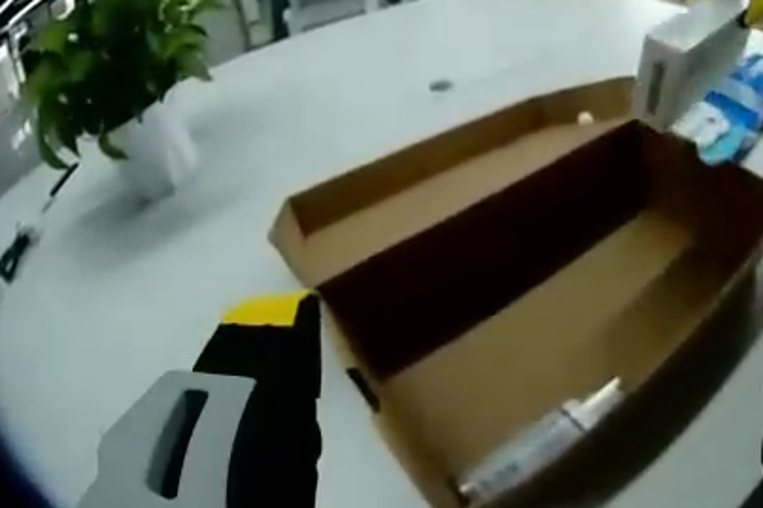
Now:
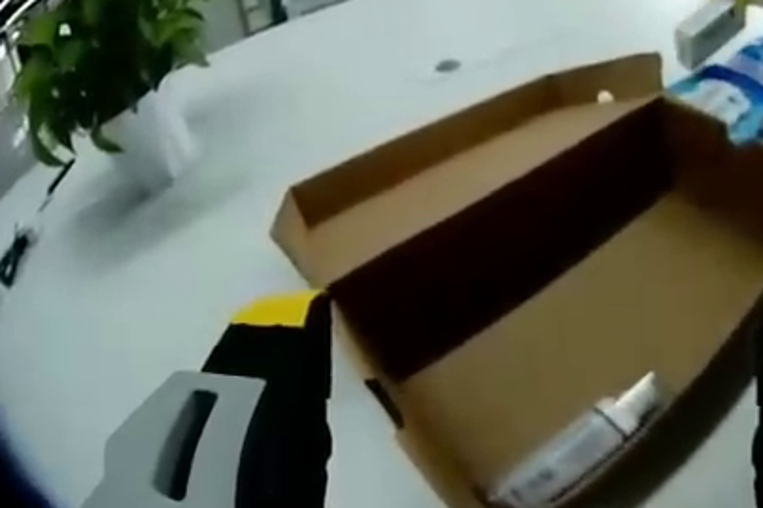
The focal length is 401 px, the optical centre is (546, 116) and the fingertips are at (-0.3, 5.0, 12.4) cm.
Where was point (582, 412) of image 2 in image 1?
[549, 412]
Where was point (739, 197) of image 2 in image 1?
[710, 213]
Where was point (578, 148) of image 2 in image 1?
[556, 165]
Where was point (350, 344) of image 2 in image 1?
[339, 343]
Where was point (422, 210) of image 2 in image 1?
[410, 220]
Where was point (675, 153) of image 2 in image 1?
[652, 172]
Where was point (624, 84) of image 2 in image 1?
[604, 105]
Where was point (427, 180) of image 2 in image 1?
[419, 192]
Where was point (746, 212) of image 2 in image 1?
[716, 228]
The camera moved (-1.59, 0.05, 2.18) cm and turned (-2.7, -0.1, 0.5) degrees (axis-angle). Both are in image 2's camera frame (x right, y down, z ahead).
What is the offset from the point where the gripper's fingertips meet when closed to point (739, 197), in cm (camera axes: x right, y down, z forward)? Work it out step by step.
Match in image 1: (710, 213)
Lens distortion: too large to triangulate
Estimated depth ≈ 29.9 cm
Right of the camera ≈ 16.0 cm
Down from the camera ≈ 6.7 cm
From the fingertips = (right, down, depth) - fingertips = (16.0, 6.7, 29.9) - (-0.3, 5.0, 12.4) = (16.3, 1.7, 17.5) cm
Between the fingers? no
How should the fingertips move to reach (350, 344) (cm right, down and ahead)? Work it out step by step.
Match in image 1: (339, 343)
Lens distortion: too large to triangulate
Estimated depth ≈ 15.3 cm
Right of the camera ≈ -9.4 cm
Down from the camera ≈ 11.0 cm
From the fingertips = (right, down, depth) - fingertips = (-9.4, 11.0, 15.3) - (-0.3, 5.0, 12.4) = (-9.1, 6.0, 2.9) cm
Between the fingers? no
